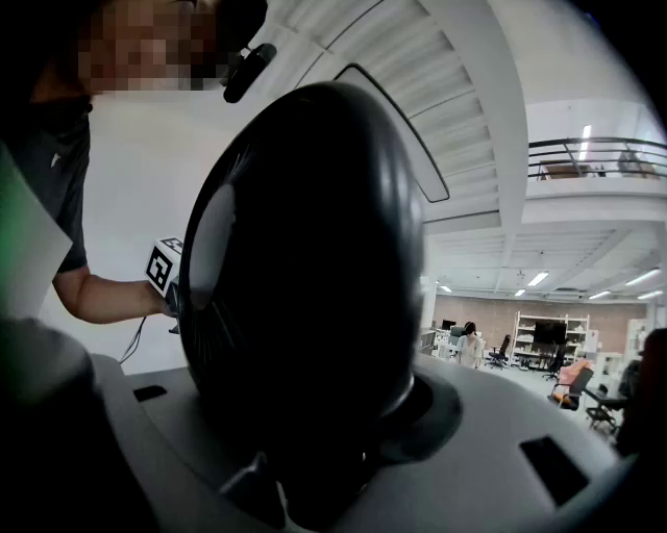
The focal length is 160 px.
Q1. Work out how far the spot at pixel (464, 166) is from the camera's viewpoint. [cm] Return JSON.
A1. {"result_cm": 102}

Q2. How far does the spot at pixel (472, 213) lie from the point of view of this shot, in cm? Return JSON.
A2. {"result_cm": 156}

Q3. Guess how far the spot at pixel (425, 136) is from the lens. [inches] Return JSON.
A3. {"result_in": 36}

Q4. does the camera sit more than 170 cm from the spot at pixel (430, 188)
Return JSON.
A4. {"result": false}

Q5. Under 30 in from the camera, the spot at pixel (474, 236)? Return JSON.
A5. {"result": false}

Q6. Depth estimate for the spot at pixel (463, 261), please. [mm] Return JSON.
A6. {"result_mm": 2966}

